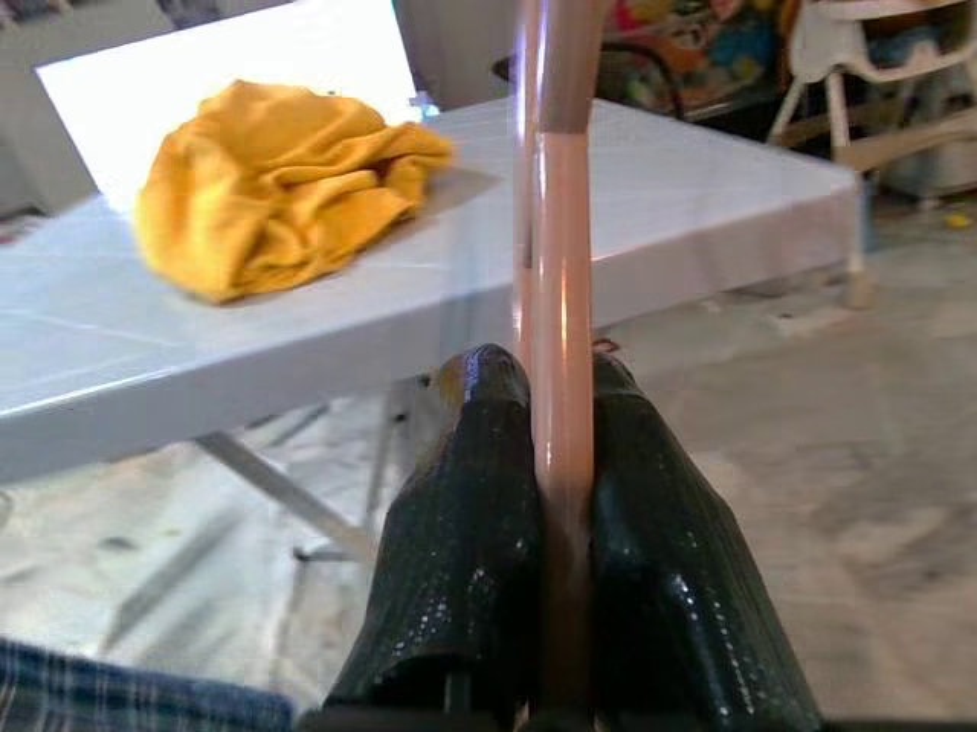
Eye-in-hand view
Hey, how wide's the cloth at pixel (x=283, y=179), in inches?
=> 5.9
